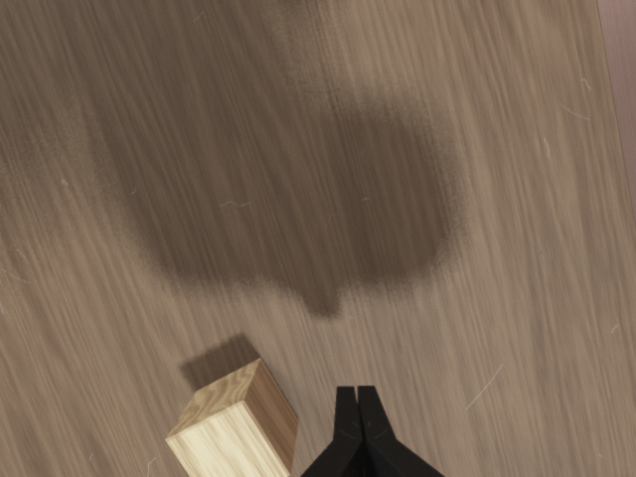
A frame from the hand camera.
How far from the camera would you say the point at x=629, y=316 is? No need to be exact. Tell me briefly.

About 6 inches.

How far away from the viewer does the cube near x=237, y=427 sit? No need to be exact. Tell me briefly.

About 6 inches.

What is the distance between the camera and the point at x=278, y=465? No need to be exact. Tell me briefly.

It's roughly 6 inches from the lens.

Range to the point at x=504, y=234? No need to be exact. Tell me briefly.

Maybe 6 inches.

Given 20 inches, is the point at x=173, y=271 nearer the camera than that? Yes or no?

Yes.

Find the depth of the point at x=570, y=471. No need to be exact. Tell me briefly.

Close to 7 inches.

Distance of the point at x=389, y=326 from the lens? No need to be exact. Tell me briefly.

It's roughly 7 inches from the lens.

